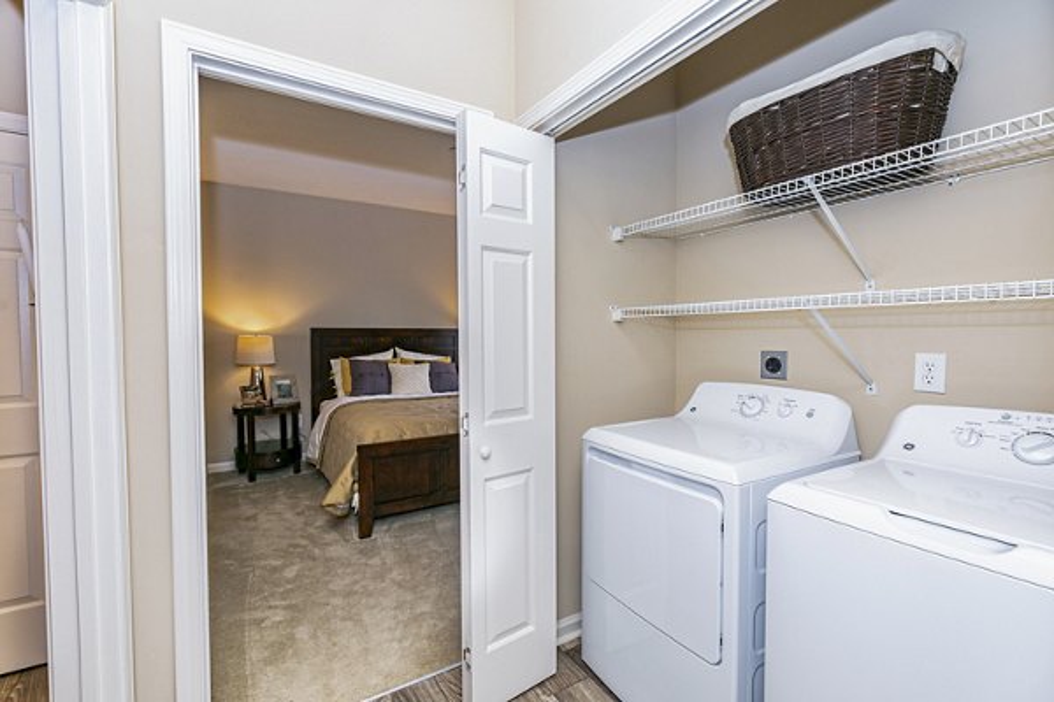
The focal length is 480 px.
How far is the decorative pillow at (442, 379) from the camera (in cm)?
489.8
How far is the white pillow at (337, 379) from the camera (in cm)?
473.2
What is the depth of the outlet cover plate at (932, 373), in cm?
139.2
